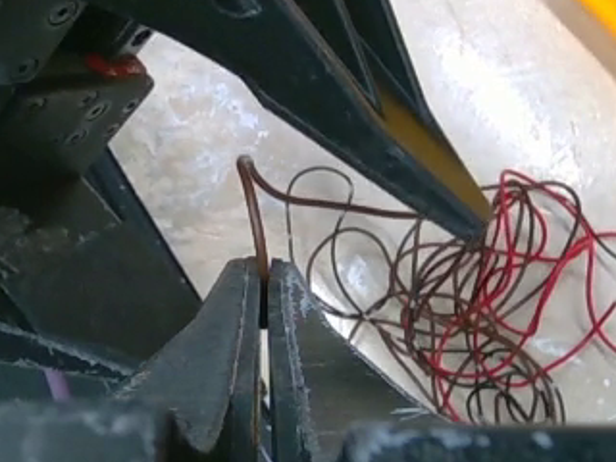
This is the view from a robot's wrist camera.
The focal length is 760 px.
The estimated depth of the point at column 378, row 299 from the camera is 35.2 centimetres.
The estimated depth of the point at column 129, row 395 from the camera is 8.3 centimetres.
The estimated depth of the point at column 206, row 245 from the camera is 38.5 centimetres.
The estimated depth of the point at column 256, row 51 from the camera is 12.4 centimetres.
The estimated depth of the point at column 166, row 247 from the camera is 39.0 centimetres.
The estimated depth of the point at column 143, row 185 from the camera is 40.5 centimetres.
